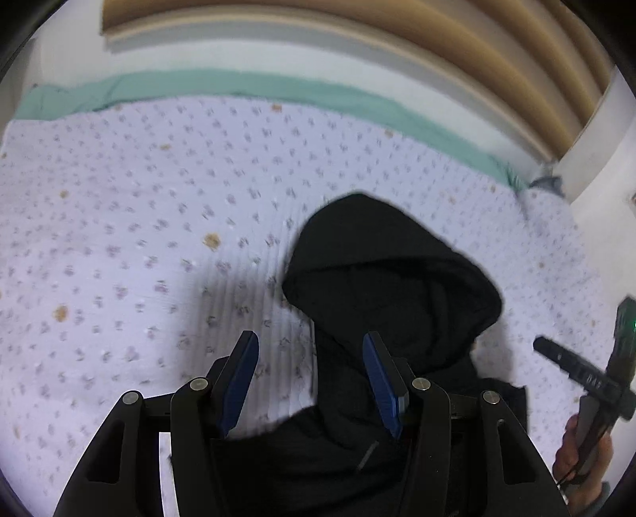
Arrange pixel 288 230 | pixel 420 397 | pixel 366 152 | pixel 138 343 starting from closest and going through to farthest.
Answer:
pixel 420 397 < pixel 138 343 < pixel 288 230 < pixel 366 152

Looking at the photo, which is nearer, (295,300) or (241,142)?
(295,300)

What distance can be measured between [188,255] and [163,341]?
88 millimetres

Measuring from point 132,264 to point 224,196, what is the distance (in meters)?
0.131

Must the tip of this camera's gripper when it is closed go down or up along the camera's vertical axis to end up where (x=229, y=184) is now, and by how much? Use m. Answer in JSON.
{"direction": "up", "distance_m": 0.140}

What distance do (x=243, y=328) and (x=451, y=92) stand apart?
1.967ft

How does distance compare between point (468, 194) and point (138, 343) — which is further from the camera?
point (468, 194)

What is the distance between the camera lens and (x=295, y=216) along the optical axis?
281 millimetres

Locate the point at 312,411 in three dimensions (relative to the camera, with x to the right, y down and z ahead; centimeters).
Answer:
(-0.1, 12.7, 19.7)

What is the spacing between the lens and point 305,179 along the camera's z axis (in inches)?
12.09

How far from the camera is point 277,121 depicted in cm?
32.5

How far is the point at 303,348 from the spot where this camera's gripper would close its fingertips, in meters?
0.102

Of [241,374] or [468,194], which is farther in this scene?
[468,194]

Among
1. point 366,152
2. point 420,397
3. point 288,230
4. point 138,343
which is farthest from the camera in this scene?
point 366,152

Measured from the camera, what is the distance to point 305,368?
0.713 feet

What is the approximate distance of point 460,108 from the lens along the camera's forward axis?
40.0 cm

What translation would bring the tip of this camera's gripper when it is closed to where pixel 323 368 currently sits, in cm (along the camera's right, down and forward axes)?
(0.9, 5.4, 8.1)

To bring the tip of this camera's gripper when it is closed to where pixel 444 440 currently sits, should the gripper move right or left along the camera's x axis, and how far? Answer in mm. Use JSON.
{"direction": "right", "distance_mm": 35}

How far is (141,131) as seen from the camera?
253 millimetres

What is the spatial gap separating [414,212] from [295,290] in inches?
9.34

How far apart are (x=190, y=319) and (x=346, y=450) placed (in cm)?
18.7

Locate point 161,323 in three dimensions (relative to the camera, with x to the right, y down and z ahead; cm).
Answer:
(-14.1, 4.7, 19.1)

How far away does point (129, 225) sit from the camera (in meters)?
0.212

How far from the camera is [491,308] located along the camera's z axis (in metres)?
0.235

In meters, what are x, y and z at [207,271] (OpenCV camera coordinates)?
(-0.105, -0.001, 0.225)

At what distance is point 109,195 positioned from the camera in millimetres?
215

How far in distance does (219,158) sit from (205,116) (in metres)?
0.097
